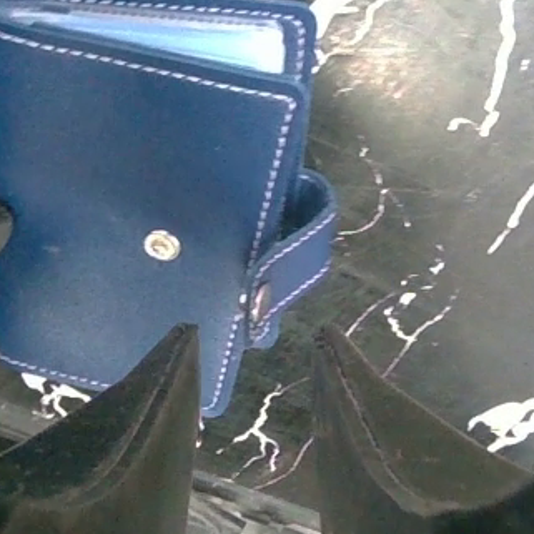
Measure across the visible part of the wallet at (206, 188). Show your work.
True span ≈ 8.0 cm
Endpoints: (5, 205), (324, 179)
Span in the image = sqrt((324 - 5)^2 + (205 - 179)^2) = 320 px
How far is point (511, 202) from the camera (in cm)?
19.8
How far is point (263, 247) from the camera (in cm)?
17.6
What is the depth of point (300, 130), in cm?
15.9
